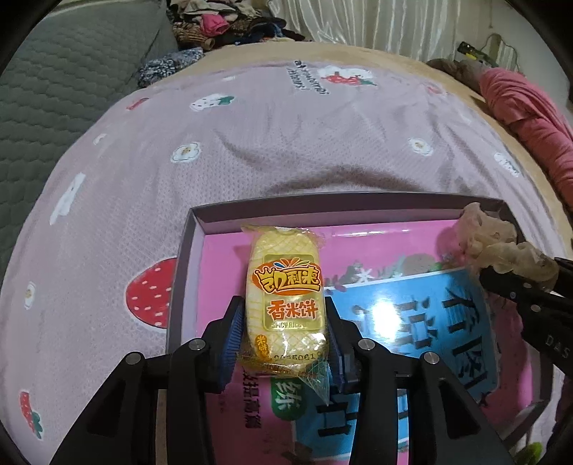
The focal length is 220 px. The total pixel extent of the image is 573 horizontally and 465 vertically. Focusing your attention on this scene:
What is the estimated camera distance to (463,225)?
0.412ft

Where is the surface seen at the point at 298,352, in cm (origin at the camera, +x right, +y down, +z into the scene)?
(0.7, 4.7, 8.8)

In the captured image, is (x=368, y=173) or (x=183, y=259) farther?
(x=368, y=173)

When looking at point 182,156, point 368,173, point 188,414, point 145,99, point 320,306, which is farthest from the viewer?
point 145,99

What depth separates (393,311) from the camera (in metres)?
0.130

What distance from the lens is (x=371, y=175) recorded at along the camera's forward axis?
0.178 meters

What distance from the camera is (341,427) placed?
0.312 ft

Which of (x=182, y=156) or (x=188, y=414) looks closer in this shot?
(x=188, y=414)

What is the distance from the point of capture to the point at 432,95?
1.105 feet

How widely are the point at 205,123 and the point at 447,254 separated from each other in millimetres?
304

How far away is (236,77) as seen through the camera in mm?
355

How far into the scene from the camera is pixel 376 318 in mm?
128

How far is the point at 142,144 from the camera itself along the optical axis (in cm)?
23.6

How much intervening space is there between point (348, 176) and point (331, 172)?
0.015 m

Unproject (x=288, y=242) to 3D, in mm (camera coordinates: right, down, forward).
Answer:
(3, -1, 123)

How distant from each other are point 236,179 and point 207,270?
3.39 inches

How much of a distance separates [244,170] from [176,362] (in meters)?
0.168
